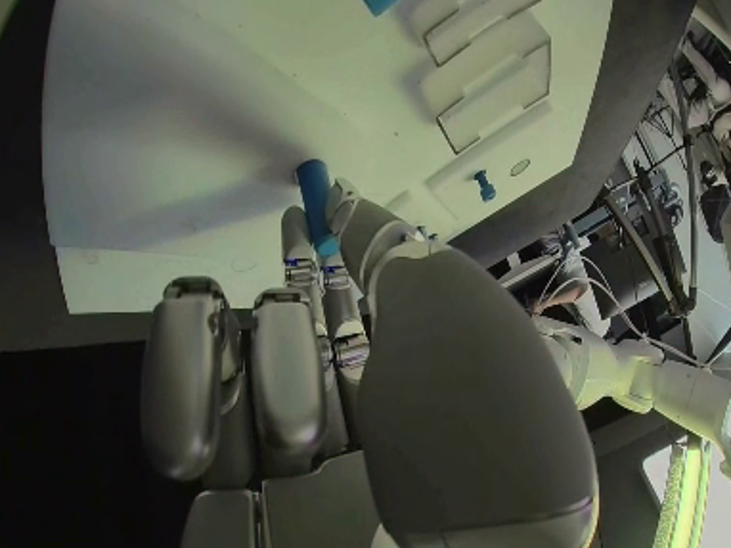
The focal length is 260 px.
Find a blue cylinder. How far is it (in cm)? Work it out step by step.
Pixel: (312, 177)
Edge pixels: (310, 162), (325, 254)
Size in pixels = sqrt((325 - 310)^2 + (254 - 162)^2) = 93 px
True size ≈ 4.2 cm
Depth = focal length * true size / size in pixels = 260 * 4.2 / 93 = 11.7 cm
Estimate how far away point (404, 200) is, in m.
0.211
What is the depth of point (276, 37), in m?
0.071
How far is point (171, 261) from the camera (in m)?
0.142
